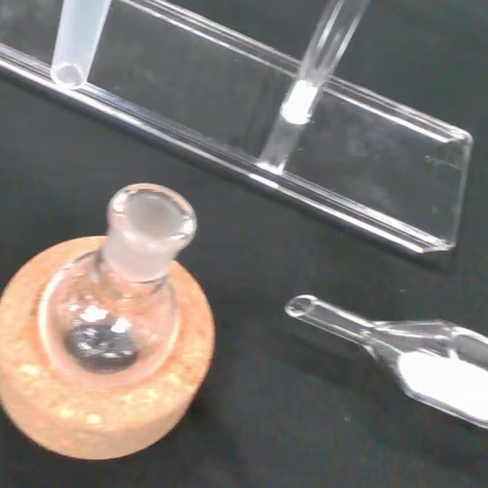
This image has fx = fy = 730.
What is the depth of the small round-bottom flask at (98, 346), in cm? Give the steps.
Physical size ~ 8.2 cm
Edges: (9, 416), (190, 275)
Apparent size = sqrt((190 - 9)**2 + (416 - 275)**2) = 229 px
Distance = focal length * physical size / apparent size = 730 * 8.2 / 229 = 26.1 cm
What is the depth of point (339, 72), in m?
0.44
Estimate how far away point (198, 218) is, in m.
0.34
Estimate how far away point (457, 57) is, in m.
0.48
